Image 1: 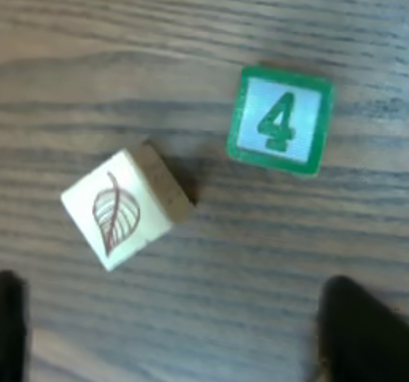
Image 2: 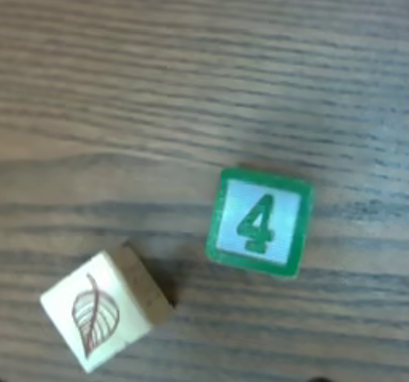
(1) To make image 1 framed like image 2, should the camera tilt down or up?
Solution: Up
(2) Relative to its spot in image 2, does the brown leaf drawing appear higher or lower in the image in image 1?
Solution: Higher
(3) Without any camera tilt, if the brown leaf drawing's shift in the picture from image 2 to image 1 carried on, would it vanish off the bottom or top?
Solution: Top
